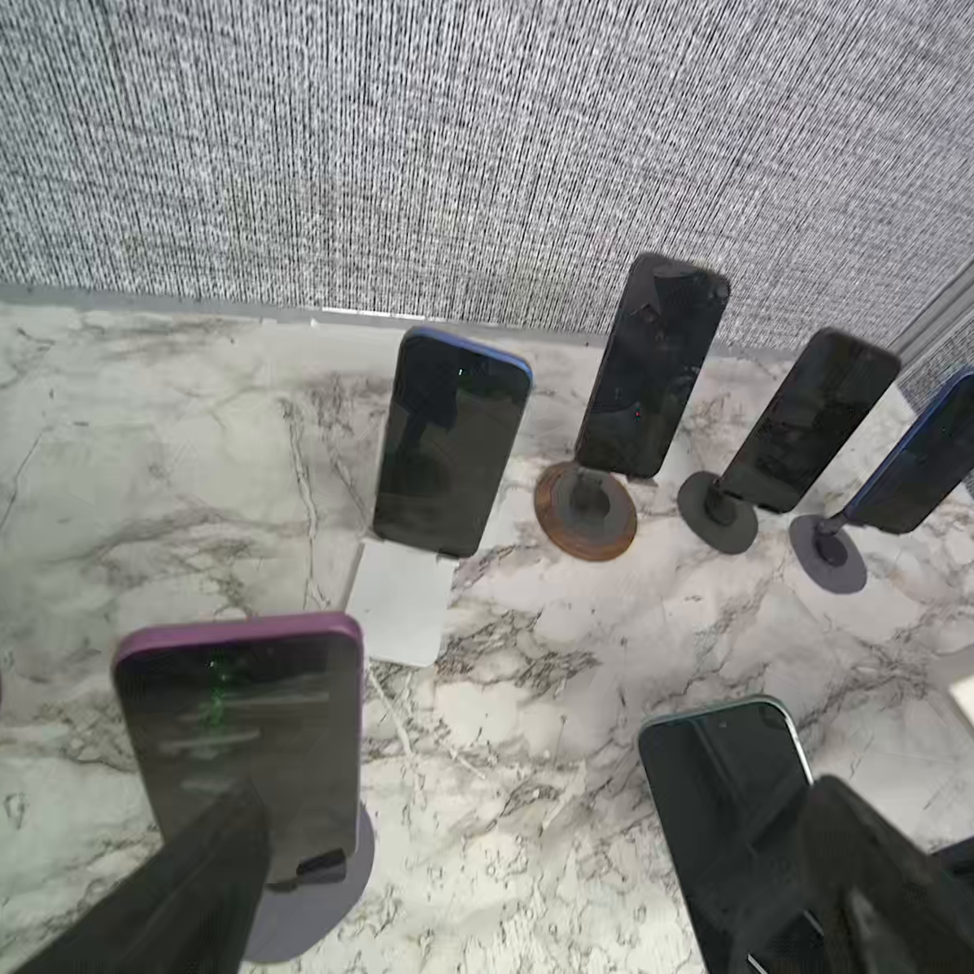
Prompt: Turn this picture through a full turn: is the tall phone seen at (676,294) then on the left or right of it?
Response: right

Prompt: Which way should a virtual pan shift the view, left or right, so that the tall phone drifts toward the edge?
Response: left

